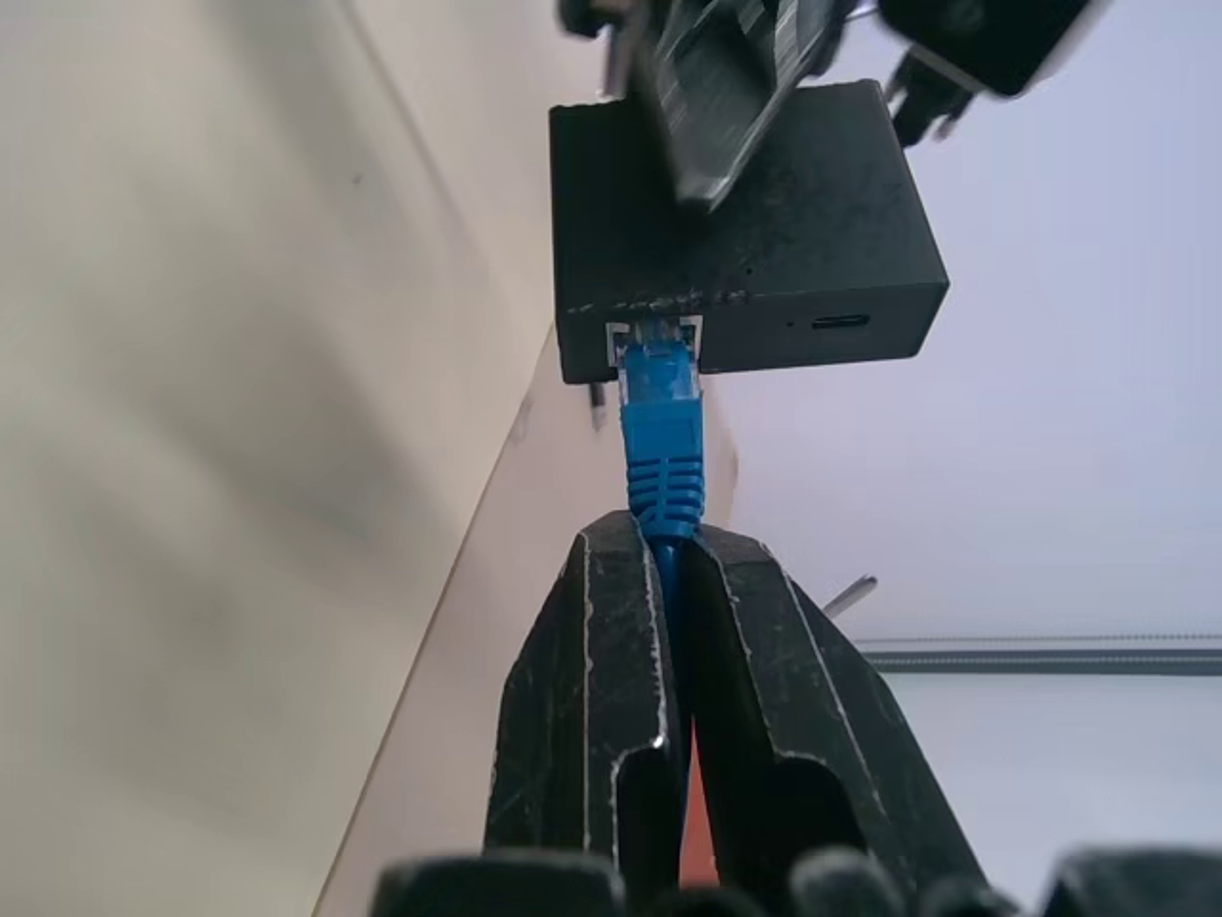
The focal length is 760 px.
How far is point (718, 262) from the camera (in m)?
0.109
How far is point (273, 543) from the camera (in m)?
0.183
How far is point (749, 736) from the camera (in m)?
0.062
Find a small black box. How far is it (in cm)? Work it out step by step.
Pixel: (816, 268)
Edges: (554, 245), (925, 216)
Size in pixels = sqrt((925 - 554)^2 + (245 - 216)^2) = 372 px
True size: about 5.6 cm
Distance = focal length * true size / size in pixels = 760 * 5.6 / 372 = 11.4 cm
